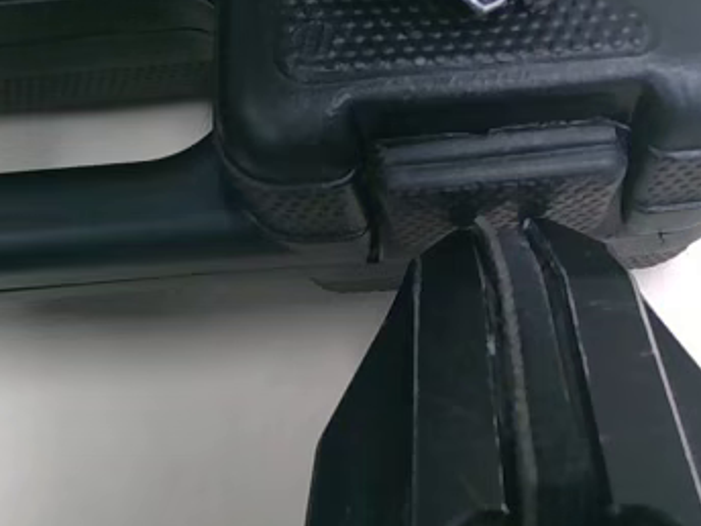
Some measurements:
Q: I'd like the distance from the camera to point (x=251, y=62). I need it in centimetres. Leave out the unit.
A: 8.1
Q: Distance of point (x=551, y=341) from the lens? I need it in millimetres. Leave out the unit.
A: 67
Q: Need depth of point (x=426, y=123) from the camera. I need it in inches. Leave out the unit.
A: 3.2
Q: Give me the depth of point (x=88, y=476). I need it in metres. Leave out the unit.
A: 0.122
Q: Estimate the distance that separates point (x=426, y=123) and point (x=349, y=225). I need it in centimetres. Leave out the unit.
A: 1.6
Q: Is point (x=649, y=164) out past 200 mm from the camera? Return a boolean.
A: False
